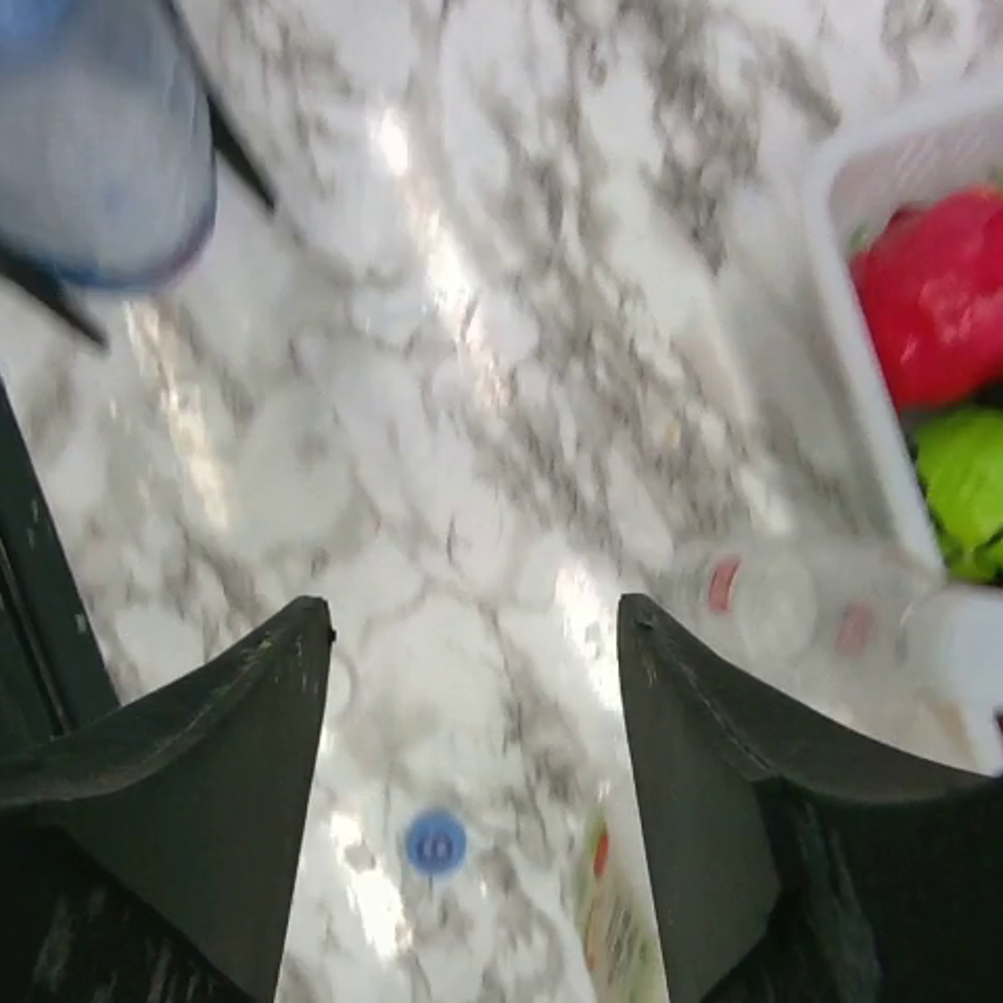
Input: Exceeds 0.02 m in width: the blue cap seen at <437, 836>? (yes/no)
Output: yes
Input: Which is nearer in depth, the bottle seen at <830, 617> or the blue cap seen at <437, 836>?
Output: the bottle
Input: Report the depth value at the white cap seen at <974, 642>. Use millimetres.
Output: around 219 mm
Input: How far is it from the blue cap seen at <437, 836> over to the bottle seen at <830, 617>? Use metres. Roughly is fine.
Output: around 0.25 m
